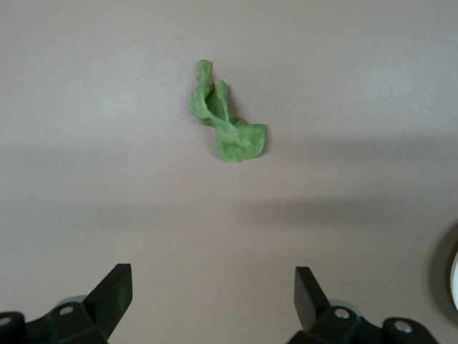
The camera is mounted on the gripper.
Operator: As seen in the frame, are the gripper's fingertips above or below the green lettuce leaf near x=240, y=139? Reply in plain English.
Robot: The gripper's fingertips appear below the green lettuce leaf near x=240, y=139 in the frame.
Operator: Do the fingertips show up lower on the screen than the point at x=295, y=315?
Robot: No.
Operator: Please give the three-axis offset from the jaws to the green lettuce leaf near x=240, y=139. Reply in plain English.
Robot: The displacement from the fingertips to the green lettuce leaf in the end-effector frame is 2.1 cm to the right, 8.9 cm up and 16.6 cm forward.
